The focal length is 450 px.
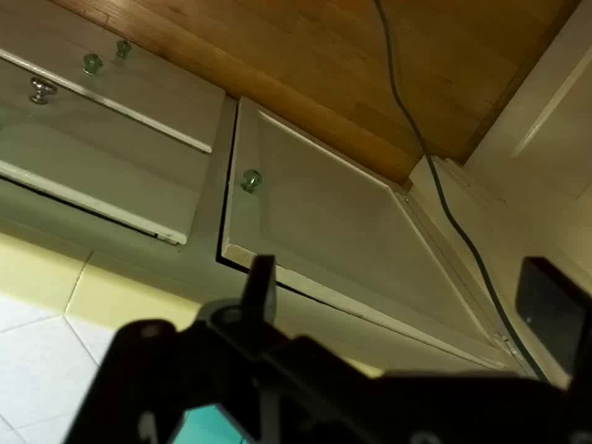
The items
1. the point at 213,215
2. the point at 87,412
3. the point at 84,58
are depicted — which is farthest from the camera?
the point at 84,58

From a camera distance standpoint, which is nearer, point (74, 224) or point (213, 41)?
point (74, 224)

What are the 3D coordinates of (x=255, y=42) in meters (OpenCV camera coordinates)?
(-0.102, -0.455, 1.151)

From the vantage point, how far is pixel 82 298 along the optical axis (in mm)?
379

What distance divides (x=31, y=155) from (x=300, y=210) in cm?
38.3

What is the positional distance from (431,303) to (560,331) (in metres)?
0.577

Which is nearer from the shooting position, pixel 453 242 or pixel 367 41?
pixel 453 242

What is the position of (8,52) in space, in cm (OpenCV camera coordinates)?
(-40.2, -23.7, 64.8)

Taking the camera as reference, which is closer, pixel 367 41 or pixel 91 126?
pixel 91 126

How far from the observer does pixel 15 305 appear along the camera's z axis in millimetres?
380

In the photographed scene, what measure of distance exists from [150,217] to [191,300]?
0.122m

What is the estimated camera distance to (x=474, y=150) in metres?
1.383

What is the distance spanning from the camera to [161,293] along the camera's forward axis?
1.266 ft

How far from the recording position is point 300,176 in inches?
35.06

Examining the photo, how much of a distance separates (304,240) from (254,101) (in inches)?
27.25

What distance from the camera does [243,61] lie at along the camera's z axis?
1.169m

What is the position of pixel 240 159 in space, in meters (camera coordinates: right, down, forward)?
(-0.093, -0.106, 0.767)

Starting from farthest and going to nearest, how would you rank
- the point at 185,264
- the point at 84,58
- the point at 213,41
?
1. the point at 213,41
2. the point at 84,58
3. the point at 185,264

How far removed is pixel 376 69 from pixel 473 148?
408mm

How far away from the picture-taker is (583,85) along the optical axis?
1.085 meters

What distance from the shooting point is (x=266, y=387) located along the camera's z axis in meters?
0.094

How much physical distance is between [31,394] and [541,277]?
1.503 ft

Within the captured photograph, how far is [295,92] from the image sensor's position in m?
1.222
